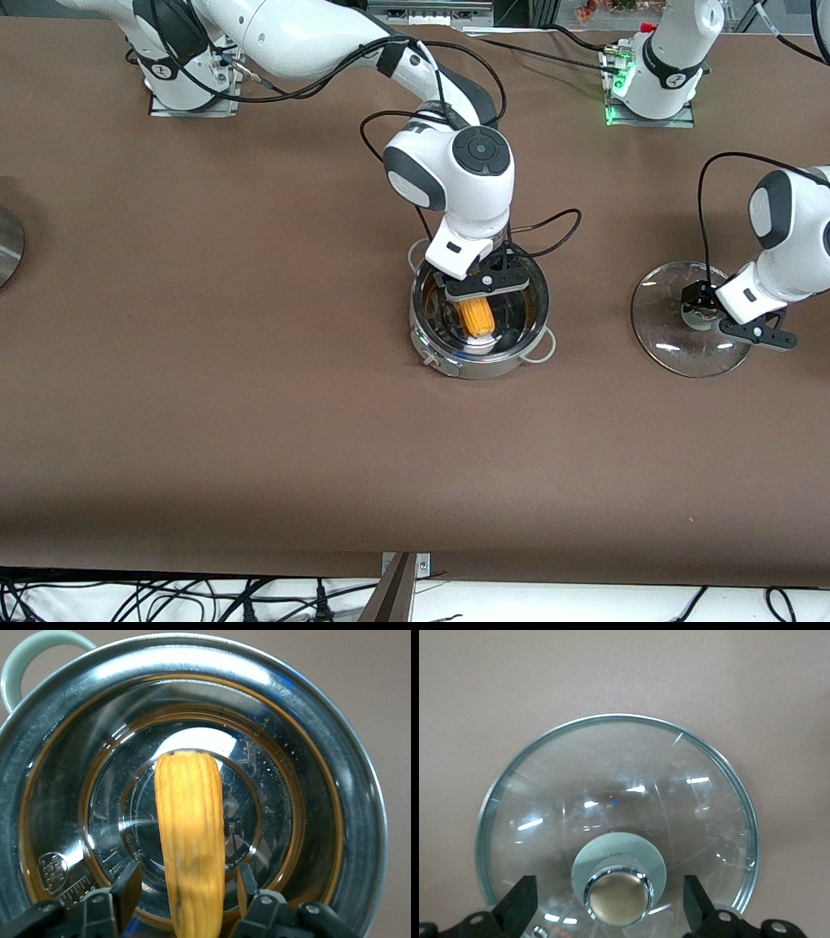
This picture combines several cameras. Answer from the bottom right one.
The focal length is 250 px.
Tell me how far into the scene the lid located at column 612, row 777 sits, measured from the camera. In centimetres, please. No need to be exact.
about 21 cm
Is the distance from the camera to the point at column 715, row 798 greater than the distance to the point at column 520, row 926? Yes or no?
yes
Tell me how far into the scene the point at column 813, row 772 sits, measured from the camera. In centimetres, please. No need to be exact.
about 21 cm
Camera-to-point at column 808, row 647 range (centimetres)? No need to be exact.
about 20 cm
Tell me how far into the scene the point at column 585, row 678 sits, measured from the camera. In centimetres, please. No need to be exact.
about 19 cm
